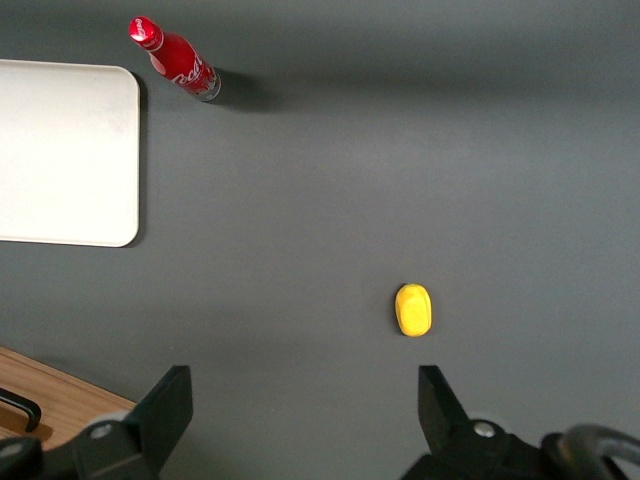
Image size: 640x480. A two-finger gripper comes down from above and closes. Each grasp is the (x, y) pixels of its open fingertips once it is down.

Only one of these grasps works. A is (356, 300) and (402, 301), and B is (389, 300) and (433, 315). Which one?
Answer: B

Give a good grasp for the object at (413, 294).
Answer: [[388, 308], [433, 306]]

